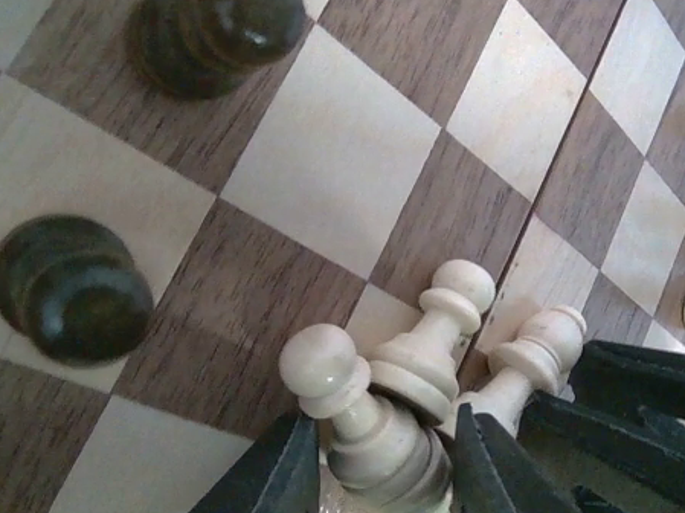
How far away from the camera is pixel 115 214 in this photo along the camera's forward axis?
0.080m

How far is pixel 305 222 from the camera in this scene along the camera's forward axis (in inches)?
3.72

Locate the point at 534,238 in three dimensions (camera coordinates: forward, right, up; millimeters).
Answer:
(122, 40, 4)

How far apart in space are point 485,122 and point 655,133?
0.058 m

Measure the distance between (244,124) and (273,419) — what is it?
4.6 centimetres

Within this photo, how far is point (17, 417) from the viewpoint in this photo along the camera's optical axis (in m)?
0.078

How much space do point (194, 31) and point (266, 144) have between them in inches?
1.13

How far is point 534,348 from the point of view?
113 millimetres

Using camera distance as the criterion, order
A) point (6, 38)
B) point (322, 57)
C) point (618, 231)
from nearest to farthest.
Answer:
point (6, 38)
point (322, 57)
point (618, 231)

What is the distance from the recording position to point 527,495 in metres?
0.064

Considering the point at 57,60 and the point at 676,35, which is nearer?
the point at 57,60

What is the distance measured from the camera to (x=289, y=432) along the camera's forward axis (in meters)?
0.082

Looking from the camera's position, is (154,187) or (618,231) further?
(618,231)

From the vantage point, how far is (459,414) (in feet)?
0.294

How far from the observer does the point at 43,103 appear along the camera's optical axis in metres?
0.074

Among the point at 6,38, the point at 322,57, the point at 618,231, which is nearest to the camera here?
the point at 6,38

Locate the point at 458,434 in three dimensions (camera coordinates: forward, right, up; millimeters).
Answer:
(90, 18, -27)

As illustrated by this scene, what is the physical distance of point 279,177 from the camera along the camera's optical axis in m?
0.091

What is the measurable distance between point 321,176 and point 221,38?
3.8cm

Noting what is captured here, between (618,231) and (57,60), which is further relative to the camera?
(618,231)

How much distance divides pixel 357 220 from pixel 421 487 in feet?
0.143

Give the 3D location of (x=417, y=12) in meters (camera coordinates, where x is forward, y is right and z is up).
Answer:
(0.099, 0.013, 0.041)

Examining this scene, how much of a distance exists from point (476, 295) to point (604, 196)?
50 millimetres
